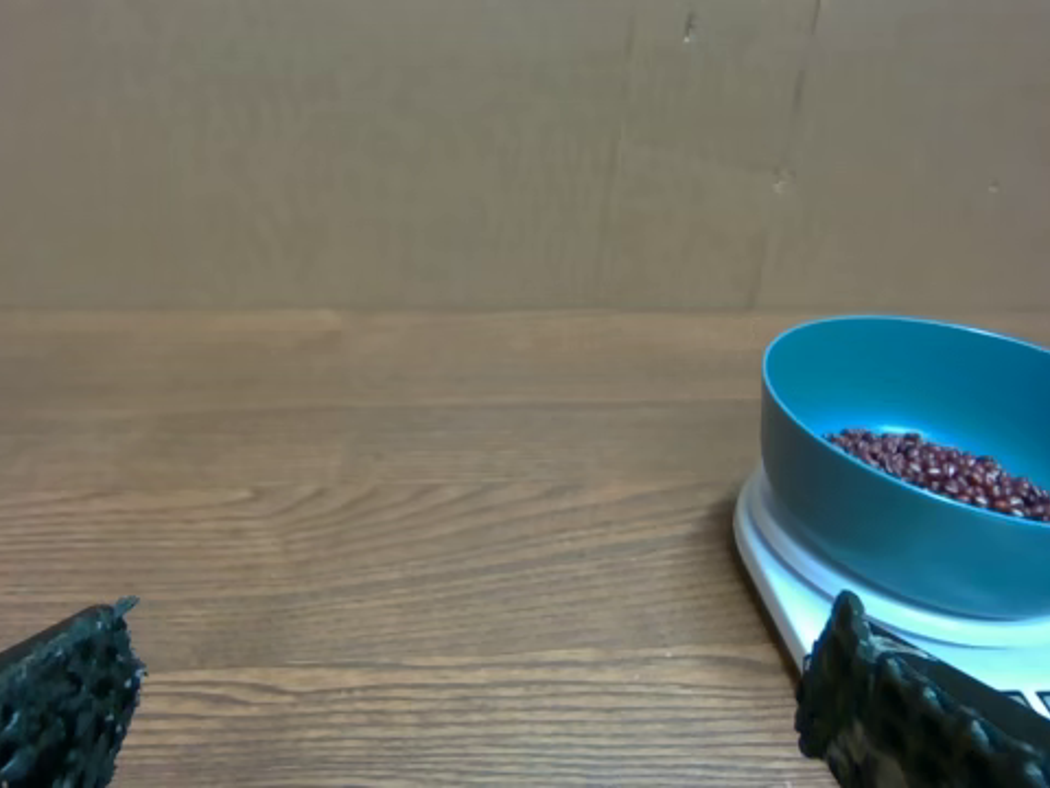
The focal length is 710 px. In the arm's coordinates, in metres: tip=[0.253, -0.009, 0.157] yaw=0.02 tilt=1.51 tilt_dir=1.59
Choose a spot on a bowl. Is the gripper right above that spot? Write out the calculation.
Bowl: at (946, 381)
Where the gripper would land: below the picture
Gap right in the picture ≈ 0.243 m
Gap up in the picture ≈ 0.253 m
Picture right, in the arm's axes = (cos(yaw), sin(yaw)) = (cos(0.02), sin(0.02)) = (1.000, 0.020)
Picture up, in the arm's axes = (-sin(yaw), cos(yaw)) = (-0.020, 1.000)
Move = gap right * picture right + gap up * picture up = 0.243 * (1.000, 0.020) + 0.253 * (-0.020, 1.000) = (0.238, 0.258) m
New position = tip + move = (0.253, -0.009) + (0.238, 0.258) = (0.491, 0.249) m
Distance to move = sqrt(0.238^2 + 0.258^2) = 0.351 m
Lined up (within 0.02 m)? 0.351 >= 0.02, so no
